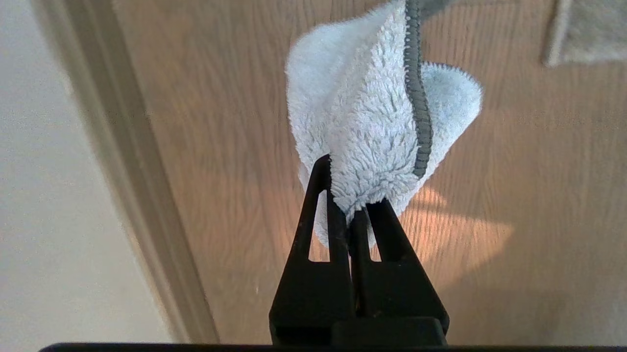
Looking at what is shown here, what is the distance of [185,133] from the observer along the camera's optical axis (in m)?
0.360

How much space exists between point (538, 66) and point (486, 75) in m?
0.043

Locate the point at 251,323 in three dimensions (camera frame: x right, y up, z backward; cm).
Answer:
(-9.8, -22.6, -51.4)

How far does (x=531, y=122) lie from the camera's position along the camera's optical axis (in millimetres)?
308

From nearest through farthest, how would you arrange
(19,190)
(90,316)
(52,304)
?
(19,190) → (52,304) → (90,316)

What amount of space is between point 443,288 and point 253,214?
270 mm

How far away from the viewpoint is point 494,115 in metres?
0.309

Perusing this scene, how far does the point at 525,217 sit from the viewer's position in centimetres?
36.0

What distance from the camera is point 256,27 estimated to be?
29.8cm

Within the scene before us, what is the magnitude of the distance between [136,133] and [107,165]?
0.160 feet

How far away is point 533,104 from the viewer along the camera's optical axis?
0.299 metres

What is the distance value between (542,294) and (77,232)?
531mm

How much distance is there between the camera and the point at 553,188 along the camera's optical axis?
1.108ft

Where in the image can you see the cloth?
(372, 122)

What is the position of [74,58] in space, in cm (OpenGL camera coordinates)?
(-20.3, 10.6, -27.3)

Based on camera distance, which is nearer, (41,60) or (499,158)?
(41,60)

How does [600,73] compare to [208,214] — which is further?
[208,214]

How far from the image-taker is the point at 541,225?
14.21 inches
